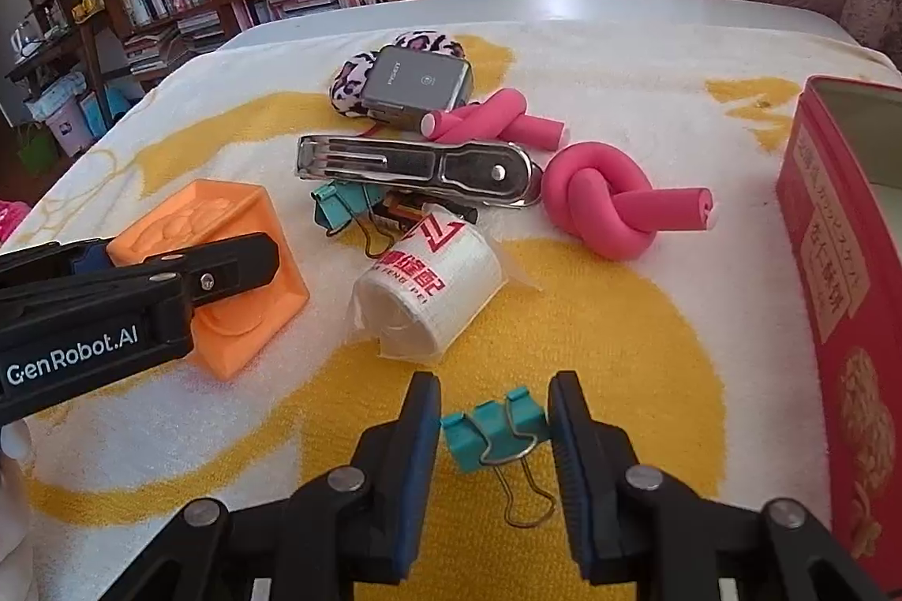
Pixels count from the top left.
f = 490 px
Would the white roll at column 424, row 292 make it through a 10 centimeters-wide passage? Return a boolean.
true

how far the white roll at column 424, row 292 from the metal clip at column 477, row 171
Best guess: 5.3 centimeters.

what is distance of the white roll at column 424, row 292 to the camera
Maybe 14.8 centimeters.

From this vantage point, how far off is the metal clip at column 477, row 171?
Maybe 17.6 centimeters.

